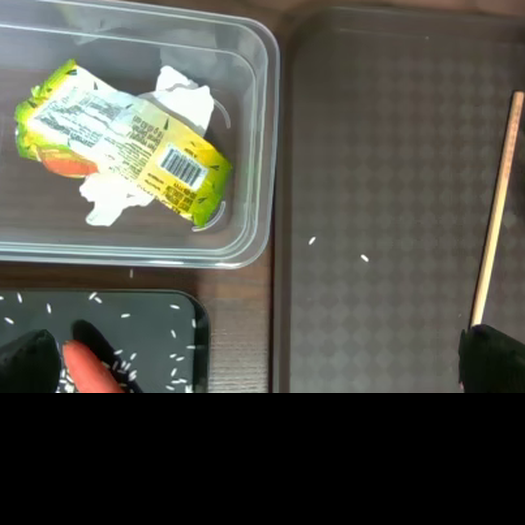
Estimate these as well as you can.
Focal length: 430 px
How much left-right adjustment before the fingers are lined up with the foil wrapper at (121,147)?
0.086 metres to the left.
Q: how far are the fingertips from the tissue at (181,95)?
0.224 metres.
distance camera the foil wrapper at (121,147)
0.264 metres.
